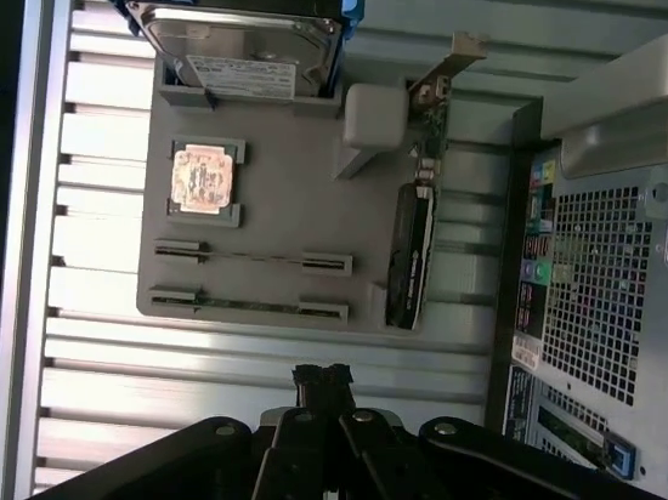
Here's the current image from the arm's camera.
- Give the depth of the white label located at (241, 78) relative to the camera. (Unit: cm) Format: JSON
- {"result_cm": 29.9}
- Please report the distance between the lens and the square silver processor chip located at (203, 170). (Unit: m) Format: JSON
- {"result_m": 0.349}
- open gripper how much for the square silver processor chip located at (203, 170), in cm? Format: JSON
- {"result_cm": 4.3}
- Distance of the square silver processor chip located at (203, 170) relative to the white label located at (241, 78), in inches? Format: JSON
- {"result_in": 3.1}
